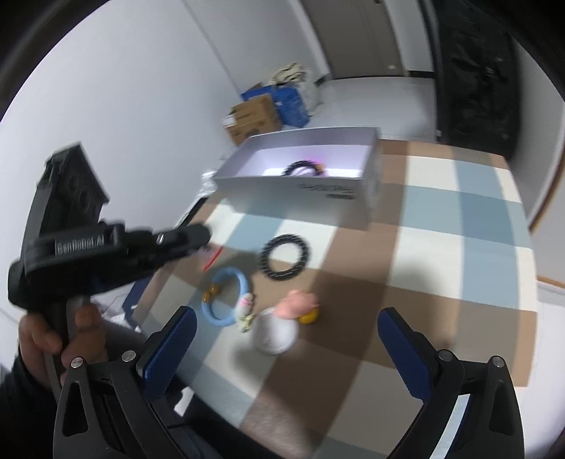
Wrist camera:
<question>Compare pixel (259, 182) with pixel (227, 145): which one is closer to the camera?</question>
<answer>It's pixel (259, 182).</answer>
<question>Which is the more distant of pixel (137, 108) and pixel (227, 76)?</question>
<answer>pixel (227, 76)</answer>
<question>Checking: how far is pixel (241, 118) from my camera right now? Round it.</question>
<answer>Its depth is about 0.99m.</answer>
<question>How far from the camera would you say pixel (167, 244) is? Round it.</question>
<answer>Its depth is about 0.13m.</answer>
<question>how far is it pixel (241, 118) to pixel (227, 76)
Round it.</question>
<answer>About 0.40m, straight-line.</answer>
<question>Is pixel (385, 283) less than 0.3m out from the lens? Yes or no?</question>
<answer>yes</answer>
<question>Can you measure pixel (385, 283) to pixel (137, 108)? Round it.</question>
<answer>Best guess: 1.13m.</answer>
